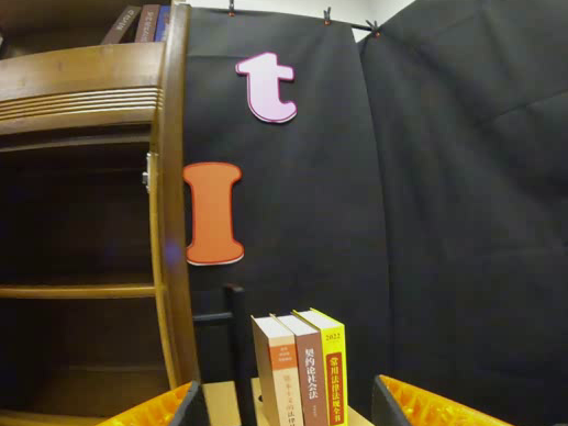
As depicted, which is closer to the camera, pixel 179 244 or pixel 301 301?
pixel 179 244

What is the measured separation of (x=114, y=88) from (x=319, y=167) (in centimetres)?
84.6

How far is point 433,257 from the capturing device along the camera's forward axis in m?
1.04

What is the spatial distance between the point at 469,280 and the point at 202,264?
804mm

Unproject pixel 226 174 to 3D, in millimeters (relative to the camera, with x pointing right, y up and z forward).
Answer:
(-182, 141, 1102)

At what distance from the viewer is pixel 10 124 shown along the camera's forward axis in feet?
1.26

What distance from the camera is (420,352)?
1.05 m

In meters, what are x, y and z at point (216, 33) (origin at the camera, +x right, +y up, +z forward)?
(-0.261, 0.800, 1.195)

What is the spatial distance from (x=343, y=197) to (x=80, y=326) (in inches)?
37.58

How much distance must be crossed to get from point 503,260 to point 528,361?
12.75 inches

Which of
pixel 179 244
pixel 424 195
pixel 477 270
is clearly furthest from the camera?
pixel 424 195

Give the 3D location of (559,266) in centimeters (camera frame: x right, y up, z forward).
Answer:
(66.1, -14.0, 64.3)

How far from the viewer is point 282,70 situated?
1235 mm

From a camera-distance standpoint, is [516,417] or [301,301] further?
[301,301]

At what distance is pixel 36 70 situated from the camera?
1.348 feet

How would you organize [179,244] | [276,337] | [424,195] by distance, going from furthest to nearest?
[424,195], [276,337], [179,244]

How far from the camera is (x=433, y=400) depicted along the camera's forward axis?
106 millimetres

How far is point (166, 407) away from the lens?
115mm

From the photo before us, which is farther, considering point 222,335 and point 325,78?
point 325,78

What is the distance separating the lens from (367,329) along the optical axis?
1.15 m

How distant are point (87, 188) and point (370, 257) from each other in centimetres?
93.6

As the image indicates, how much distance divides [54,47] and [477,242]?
1.43 m

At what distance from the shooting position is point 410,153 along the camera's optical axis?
3.818 feet
